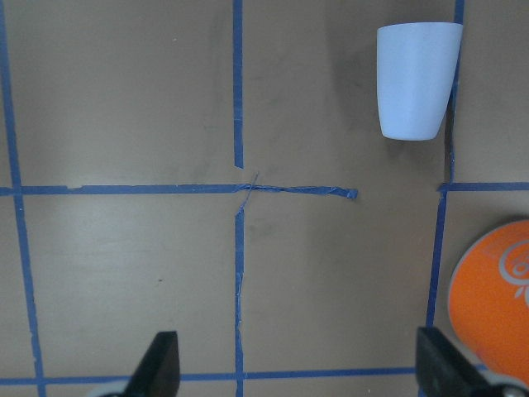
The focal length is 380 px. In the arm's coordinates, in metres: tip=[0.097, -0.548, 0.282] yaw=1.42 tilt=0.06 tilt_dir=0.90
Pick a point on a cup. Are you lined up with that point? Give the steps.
Cup: at (417, 54)
Where the gripper would land: (264, 217)
Gap right in the picture: about 0.139 m
Gap up in the picture: about 0.160 m
Picture right, in the arm's axes = (cos(yaw), sin(yaw)) = (cos(1.42), sin(1.42)) = (0.150, 0.989)
Picture up, in the arm's axes = (-sin(yaw), cos(yaw)) = (-0.989, 0.150)
Move = gap right * picture right + gap up * picture up = 0.139 * (0.150, 0.989) + 0.160 * (-0.989, 0.150) = (-0.137, 0.161) m
Goal = tip + move = (0.097, -0.548) + (-0.137, 0.161) = (-0.040, -0.387) m
Length of the move = sqrt((-0.137)^2 + 0.161^2) = 0.211 m
Lined up (within 0.02 m)? 0.211 >= 0.02, so no
